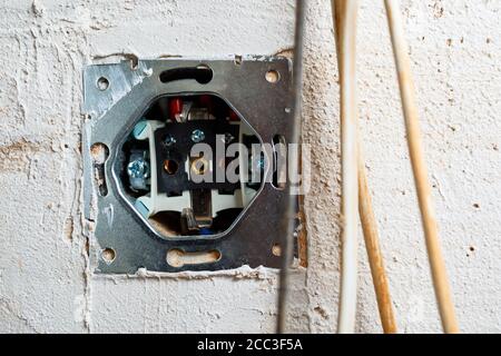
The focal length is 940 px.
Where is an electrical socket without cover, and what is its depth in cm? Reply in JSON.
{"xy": [167, 166], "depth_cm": 32.5}
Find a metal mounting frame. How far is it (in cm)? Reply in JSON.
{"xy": [123, 119], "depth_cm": 31.7}
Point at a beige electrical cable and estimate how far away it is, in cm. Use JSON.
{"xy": [374, 248], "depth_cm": 29.2}
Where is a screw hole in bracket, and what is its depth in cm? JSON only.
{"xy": [280, 161], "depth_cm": 31.6}
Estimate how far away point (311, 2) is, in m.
0.315
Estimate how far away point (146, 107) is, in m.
0.317
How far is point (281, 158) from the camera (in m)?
0.316
